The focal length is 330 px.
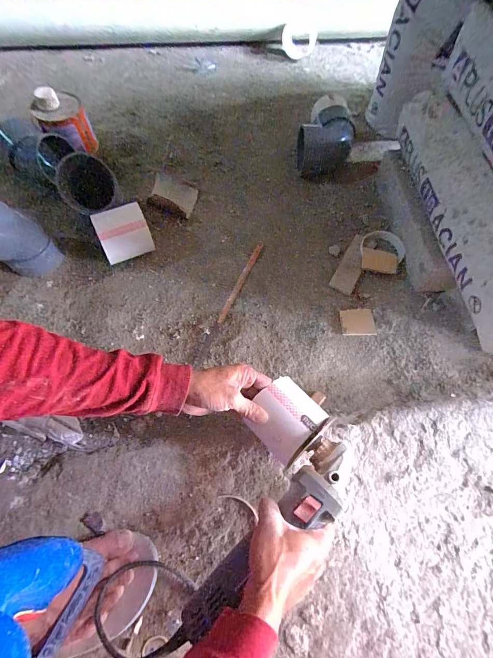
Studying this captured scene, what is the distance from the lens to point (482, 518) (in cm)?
43.7

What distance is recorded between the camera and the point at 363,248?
702mm

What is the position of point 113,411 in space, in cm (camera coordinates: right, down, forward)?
(-15.1, 9.6, 38.0)

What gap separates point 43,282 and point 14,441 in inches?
11.97

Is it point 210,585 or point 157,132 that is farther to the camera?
point 157,132

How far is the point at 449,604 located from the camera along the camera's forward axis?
38.8cm

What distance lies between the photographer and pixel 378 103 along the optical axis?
2.979 ft

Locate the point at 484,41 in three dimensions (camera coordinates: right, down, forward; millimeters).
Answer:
(385, -459, 549)

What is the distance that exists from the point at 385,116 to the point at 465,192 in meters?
0.496

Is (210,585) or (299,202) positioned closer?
(210,585)

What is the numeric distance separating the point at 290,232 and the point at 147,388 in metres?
0.507

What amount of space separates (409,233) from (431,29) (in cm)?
46.1

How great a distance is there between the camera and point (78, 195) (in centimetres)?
76.2

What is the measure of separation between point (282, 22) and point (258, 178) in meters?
0.593

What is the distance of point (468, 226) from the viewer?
0.544 metres

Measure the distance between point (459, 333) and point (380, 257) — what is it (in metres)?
0.216

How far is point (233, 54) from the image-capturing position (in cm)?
110.6

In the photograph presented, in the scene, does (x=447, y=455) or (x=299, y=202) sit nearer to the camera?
(x=447, y=455)

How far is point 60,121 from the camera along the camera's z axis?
76.9 centimetres

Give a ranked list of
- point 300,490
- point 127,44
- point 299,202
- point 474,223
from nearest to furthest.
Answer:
1. point 300,490
2. point 474,223
3. point 299,202
4. point 127,44

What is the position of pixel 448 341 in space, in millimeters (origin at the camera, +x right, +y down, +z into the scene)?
(392, 27, 617)

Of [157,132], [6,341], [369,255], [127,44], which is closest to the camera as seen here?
[6,341]

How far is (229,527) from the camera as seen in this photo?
0.430m
